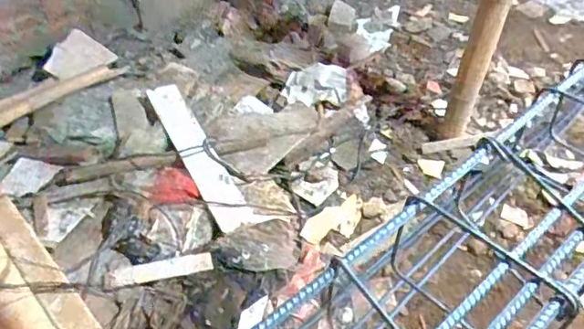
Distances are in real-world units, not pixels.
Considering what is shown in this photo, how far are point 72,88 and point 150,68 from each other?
281mm

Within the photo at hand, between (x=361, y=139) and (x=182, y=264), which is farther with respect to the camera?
(x=361, y=139)

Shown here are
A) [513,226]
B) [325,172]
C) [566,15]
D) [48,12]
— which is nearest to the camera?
[513,226]

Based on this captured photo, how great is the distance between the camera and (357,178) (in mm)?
1713

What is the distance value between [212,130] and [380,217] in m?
0.586

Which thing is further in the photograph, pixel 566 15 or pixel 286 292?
pixel 566 15

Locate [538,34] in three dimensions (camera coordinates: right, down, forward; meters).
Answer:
(0.901, -0.475, 1.992)

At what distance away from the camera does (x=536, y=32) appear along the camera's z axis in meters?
1.973

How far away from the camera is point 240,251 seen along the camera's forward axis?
1.433 metres

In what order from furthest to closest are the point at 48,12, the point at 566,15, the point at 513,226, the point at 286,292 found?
the point at 566,15 → the point at 48,12 → the point at 513,226 → the point at 286,292

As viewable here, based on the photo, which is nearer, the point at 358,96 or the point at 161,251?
the point at 161,251

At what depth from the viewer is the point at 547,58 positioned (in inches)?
76.96

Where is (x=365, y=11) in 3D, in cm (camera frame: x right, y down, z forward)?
(29.9, -62.2, 221.9)

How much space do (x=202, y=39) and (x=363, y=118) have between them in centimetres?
70.9

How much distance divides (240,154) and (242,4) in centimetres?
76.7

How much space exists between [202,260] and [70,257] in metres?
0.320

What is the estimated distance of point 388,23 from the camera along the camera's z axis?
2.184 meters

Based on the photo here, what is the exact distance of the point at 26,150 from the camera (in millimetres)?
1638

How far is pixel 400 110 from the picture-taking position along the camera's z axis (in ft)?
6.125

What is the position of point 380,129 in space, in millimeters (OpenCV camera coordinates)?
(294, -117, 1823)

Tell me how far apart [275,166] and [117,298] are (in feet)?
1.994

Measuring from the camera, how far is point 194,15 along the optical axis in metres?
2.129

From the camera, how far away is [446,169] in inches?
65.86
